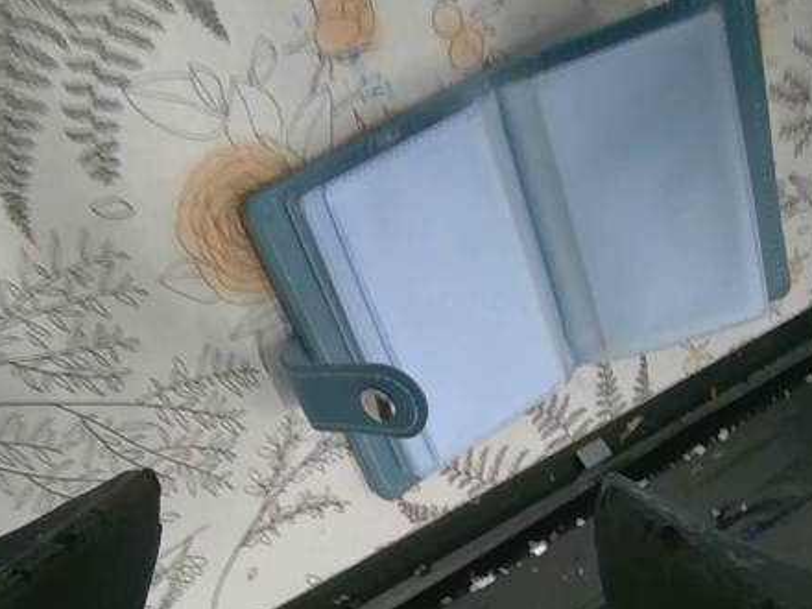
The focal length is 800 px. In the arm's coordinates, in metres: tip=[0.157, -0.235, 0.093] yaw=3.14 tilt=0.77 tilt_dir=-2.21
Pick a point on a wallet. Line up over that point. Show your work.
Wallet: at (532, 233)
Spot straight below the gripper: (225, 385)
Error right in the image ≈ 0.094 m
Error up in the image ≈ 0.038 m
Image right, in the arm's axes = (cos(yaw), sin(yaw)) = (cos(3.14), sin(3.14)) = (-1.000, 0.002)
Image up, in the arm's axes = (-sin(yaw), cos(yaw)) = (-0.002, -1.000)
Move = error right × image right + error up × image up = 0.094 × (-1.000, 0.002) + 0.038 × (-0.002, -1.000) = (-0.094, -0.038) m
New position = tip + move = (0.157, -0.235) + (-0.094, -0.038) = (0.063, -0.273) m
Distance to move = √((-0.094)² + (-0.038)²) = 0.101 m
Lined up already (within 0.02 m)? 0.101 ≥ 0.02, so no
